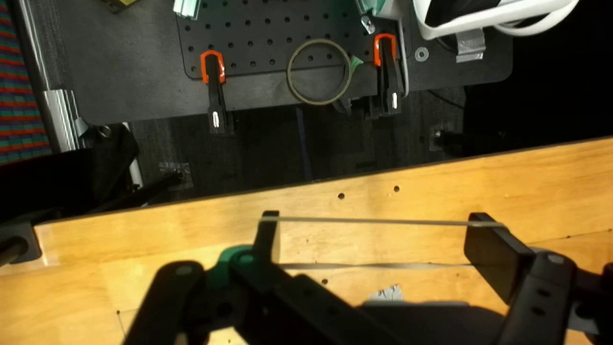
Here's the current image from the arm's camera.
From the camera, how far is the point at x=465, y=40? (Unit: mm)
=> ~496 mm
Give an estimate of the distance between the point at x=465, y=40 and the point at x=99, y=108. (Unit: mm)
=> ~511 mm
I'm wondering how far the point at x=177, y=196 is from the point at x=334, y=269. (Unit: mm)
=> ~1125 mm
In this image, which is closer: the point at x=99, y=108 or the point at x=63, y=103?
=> the point at x=99, y=108
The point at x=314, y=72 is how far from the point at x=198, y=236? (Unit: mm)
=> ~280 mm
